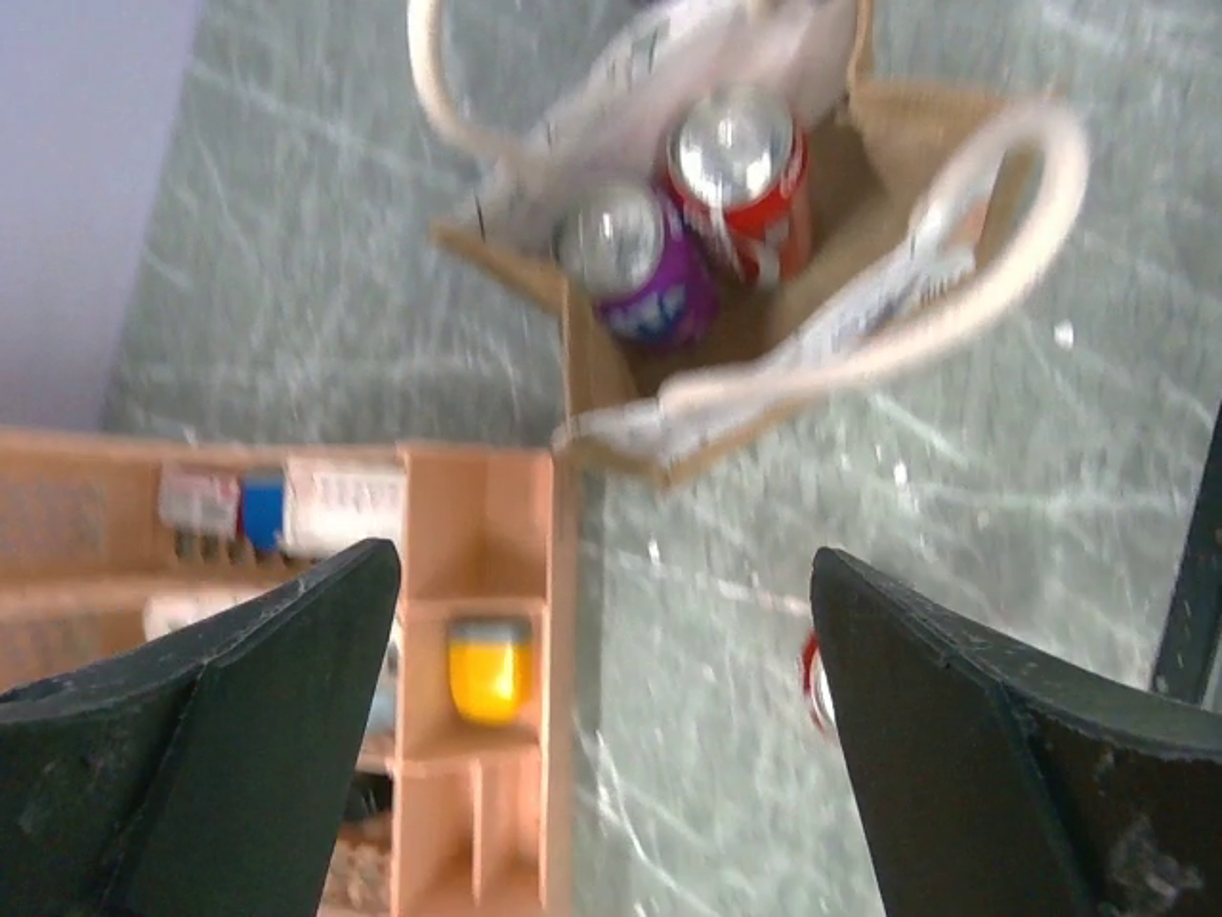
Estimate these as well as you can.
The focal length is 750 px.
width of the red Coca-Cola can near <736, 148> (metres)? 0.058 m
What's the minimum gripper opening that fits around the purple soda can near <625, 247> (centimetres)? 5.1 cm
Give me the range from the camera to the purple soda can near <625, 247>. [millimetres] 330 mm
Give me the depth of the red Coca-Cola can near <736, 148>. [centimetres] 31.7 cm
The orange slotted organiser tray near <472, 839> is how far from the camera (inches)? 17.1 in
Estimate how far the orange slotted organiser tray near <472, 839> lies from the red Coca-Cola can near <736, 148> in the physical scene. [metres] 0.396 m
